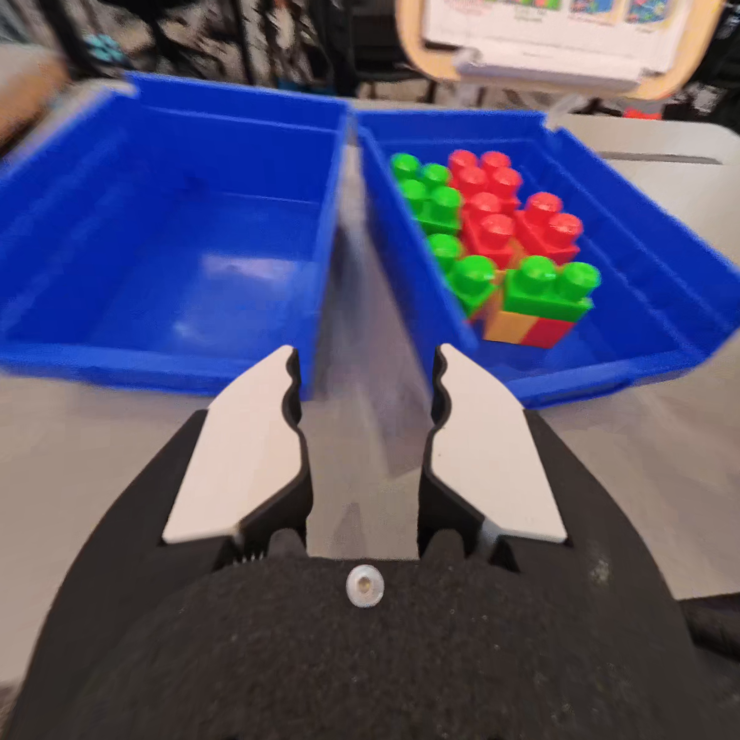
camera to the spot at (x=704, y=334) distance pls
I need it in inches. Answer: 9.0 in
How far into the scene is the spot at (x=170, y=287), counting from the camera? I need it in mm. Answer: 292 mm
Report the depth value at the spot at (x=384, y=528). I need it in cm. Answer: 20.2 cm
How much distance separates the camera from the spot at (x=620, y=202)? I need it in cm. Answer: 27.0 cm
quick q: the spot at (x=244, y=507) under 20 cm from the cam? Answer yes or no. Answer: yes
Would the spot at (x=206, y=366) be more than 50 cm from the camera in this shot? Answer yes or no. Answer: no
